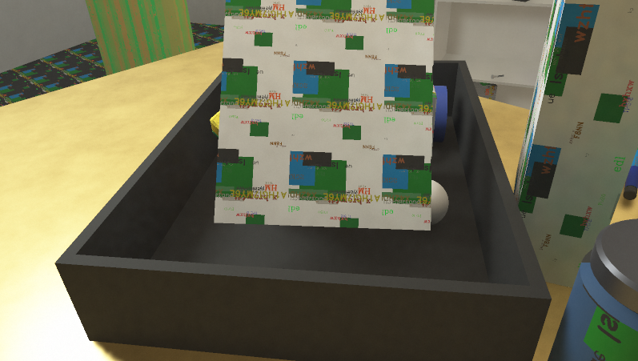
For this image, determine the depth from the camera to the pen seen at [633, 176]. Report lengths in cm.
47.9 cm
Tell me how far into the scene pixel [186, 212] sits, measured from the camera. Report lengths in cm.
46.9 cm
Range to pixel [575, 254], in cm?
35.5 cm
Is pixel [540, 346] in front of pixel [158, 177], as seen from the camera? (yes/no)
yes
